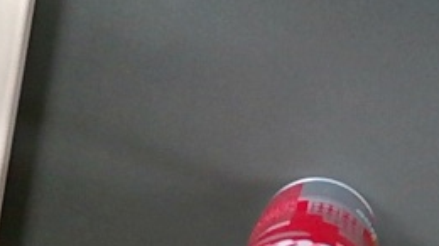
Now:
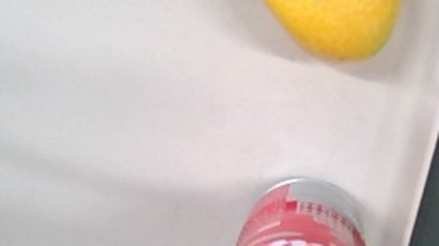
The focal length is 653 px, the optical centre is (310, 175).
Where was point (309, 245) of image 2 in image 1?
moved
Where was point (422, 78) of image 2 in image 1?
out of view
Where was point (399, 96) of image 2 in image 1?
out of view
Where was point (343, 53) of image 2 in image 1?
out of view
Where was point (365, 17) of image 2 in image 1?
out of view
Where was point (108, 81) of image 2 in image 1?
out of view
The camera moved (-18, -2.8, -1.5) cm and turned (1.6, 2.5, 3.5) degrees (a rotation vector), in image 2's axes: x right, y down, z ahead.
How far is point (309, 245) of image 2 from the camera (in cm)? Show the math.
Same point in image 1: it moved, so can't triangulate
Estimated depth ≈ 19.6 cm
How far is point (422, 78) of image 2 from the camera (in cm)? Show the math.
Same point in image 1: out of view, so can't triangulate
Estimated depth ≈ 27.4 cm
